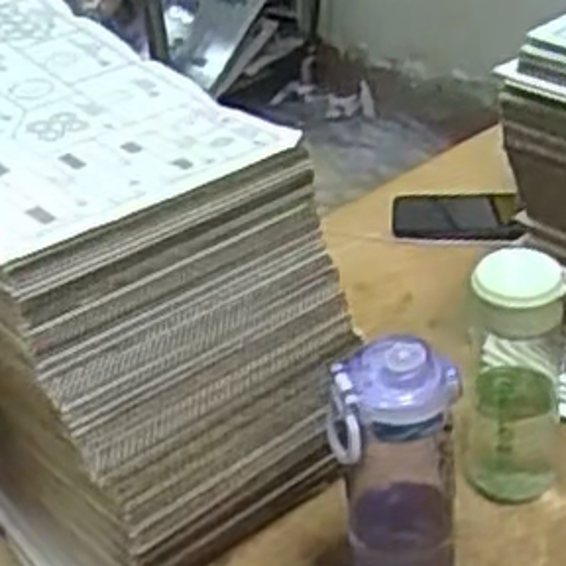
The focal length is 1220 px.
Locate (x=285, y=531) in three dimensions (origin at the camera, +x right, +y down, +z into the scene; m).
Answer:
(0.003, 0.194, 0.958)

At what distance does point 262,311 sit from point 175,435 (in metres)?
0.10

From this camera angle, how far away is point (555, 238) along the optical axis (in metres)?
1.04

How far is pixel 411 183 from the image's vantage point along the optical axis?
1406 millimetres

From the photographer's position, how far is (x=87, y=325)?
2.538ft

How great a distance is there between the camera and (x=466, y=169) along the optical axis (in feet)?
4.55

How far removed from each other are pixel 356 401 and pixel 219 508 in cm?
16.6

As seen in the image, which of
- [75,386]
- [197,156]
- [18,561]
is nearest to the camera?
[75,386]

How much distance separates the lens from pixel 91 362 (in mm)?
774

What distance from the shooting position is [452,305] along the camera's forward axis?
115.0cm

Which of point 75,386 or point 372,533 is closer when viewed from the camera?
point 75,386

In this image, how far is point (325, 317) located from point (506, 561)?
23.1 centimetres

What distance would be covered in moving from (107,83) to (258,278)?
0.22 metres

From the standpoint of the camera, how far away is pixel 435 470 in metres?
0.88

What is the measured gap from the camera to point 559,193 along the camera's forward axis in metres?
1.01

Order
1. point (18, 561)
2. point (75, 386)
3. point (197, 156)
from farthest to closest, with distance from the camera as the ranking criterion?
point (18, 561)
point (197, 156)
point (75, 386)

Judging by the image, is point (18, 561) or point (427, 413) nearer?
point (427, 413)

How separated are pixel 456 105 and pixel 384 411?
222.1 cm

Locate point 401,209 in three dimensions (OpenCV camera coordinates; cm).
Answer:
(13.4, -8.3, 137.7)

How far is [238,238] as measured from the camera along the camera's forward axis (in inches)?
32.51

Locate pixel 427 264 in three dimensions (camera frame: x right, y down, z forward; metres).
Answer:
(0.145, -0.019, 1.223)

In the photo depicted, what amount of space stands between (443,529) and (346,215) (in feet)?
1.80
